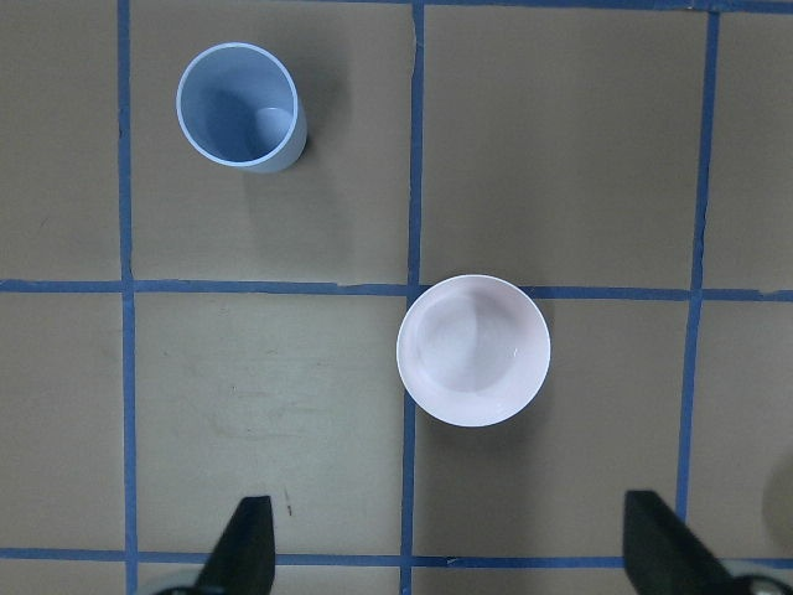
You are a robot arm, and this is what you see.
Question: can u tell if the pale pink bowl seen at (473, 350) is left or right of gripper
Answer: The answer is right.

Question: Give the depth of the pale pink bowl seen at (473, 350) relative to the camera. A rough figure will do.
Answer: Close to 0.49 m.

